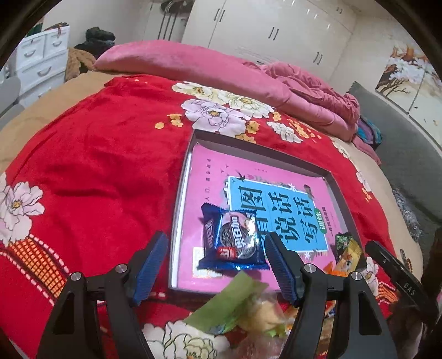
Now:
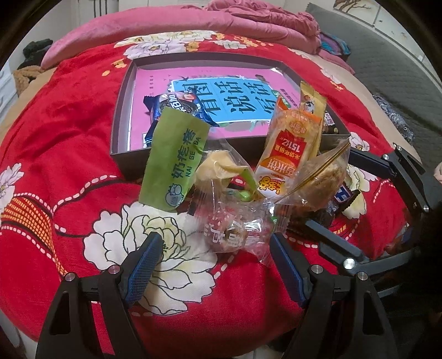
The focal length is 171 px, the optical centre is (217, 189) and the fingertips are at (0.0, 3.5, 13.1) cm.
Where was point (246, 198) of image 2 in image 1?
[272, 337]
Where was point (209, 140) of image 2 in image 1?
[262, 293]
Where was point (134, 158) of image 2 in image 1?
[190, 294]
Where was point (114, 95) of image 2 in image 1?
[166, 176]
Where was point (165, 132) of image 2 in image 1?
[232, 292]
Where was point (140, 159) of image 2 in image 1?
[196, 295]
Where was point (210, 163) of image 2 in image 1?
[258, 317]
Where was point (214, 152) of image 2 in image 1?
[262, 304]
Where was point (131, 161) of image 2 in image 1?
[186, 293]
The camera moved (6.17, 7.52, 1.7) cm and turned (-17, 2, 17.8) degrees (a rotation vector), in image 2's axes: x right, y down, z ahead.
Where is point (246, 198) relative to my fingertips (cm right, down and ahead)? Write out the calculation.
In image 1: (272, 337)
Lens distortion: too large to triangulate
Depth ≈ 12.8 cm
Right of the camera = (x − centre x) × depth ÷ focal length = (246 − 217) × 12.8 ÷ 171 = 2.2 cm
Down from the camera = (y − centre y) × depth ÷ focal length = (198 − 189) × 12.8 ÷ 171 = 0.7 cm
From the fingertips = (right, down, depth) − fingertips = (2.2, 0.7, 12.8) − (0.0, 3.5, 13.1) = (2.2, -2.8, -0.3) cm
Between the fingers? no
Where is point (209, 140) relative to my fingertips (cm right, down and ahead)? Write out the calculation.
In image 1: (262, 293)
Lens distortion: too large to triangulate
Depth ≈ 13.1 cm
Right of the camera ≈ -0.7 cm
Down from the camera ≈ -3.9 cm
From the fingertips = (right, down, depth) − fingertips = (-0.7, -3.9, 13.1) − (0.0, 3.5, 13.1) = (-0.7, -7.4, 0.0) cm
Between the fingers? no
